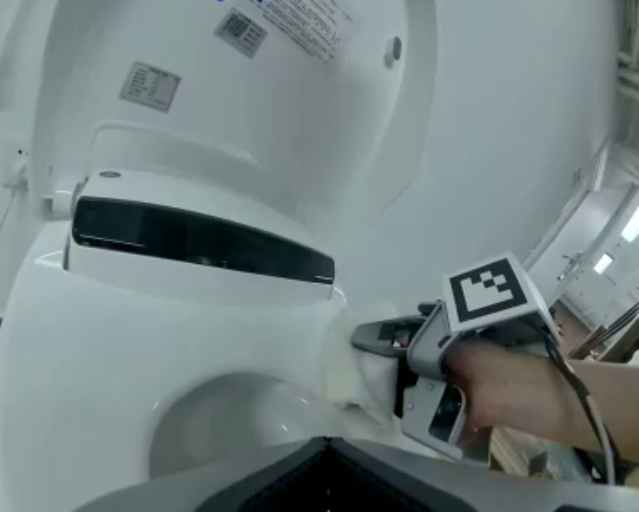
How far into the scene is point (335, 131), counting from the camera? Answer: roughly 35.1cm
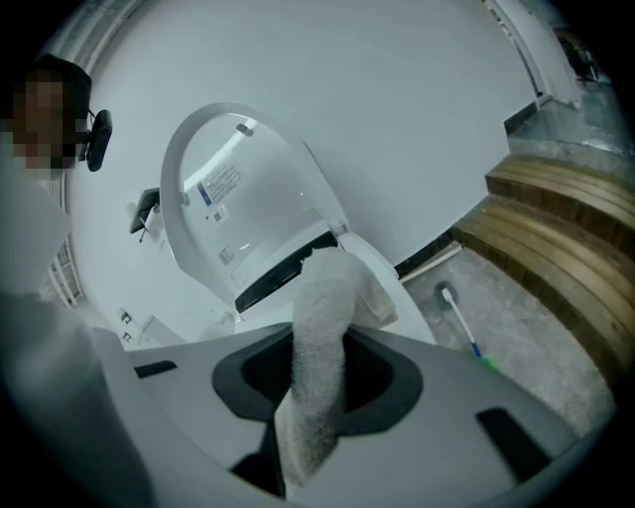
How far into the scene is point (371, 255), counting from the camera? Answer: roughly 24.6cm
